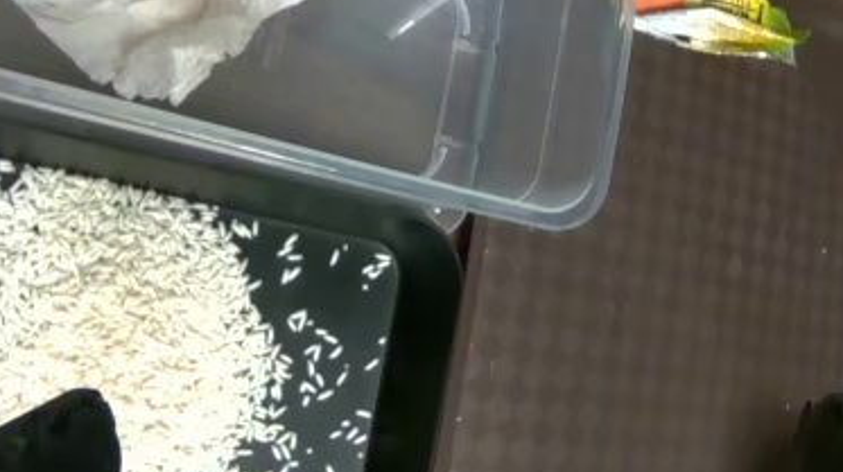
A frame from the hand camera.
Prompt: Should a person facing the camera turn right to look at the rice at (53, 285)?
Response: yes

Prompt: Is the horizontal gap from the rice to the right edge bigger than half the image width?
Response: yes

